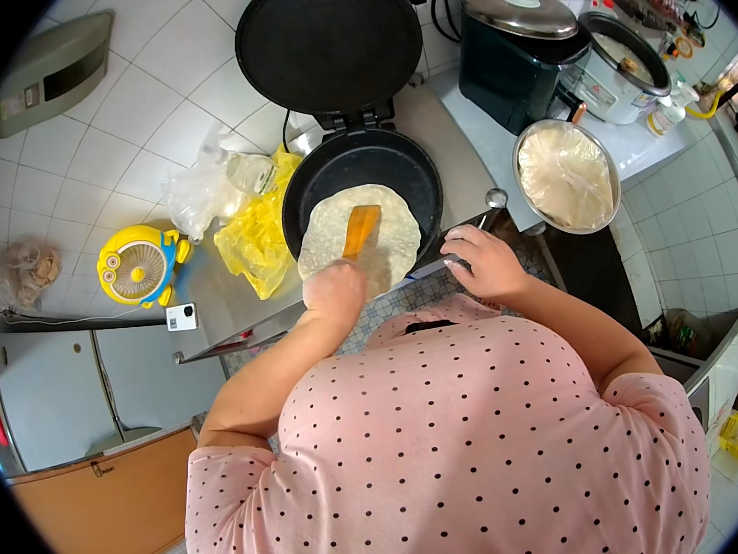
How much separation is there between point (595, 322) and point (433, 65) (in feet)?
2.207

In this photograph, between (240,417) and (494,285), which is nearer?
(240,417)

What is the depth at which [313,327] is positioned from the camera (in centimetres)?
32.4

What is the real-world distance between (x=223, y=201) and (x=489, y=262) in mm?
540

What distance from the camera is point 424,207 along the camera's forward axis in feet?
1.613

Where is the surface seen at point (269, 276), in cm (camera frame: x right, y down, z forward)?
(-21.1, -0.2, 58.1)

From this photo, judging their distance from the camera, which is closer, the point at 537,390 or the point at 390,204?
the point at 537,390

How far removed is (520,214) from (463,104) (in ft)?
0.981

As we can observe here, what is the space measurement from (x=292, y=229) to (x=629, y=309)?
145.4cm

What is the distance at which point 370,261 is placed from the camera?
0.472 metres

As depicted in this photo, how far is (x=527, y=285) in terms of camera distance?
0.327 metres

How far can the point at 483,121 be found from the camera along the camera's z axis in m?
0.557

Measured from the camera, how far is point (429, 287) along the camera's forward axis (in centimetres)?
132.6

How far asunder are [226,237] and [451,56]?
0.683m

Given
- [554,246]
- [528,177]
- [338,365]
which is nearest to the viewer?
[338,365]

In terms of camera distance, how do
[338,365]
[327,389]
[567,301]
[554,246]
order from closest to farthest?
[327,389] → [338,365] → [567,301] → [554,246]

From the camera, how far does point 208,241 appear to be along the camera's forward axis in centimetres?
75.1

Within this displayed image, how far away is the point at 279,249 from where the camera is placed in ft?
1.873

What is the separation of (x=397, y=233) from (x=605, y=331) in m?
0.367

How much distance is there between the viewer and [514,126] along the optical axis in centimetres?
50.7

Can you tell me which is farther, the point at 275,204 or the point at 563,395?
the point at 275,204

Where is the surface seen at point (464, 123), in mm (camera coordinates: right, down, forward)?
(213, -349, 554)

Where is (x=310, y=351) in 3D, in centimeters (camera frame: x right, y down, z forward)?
(-6.8, 8.6, 31.8)
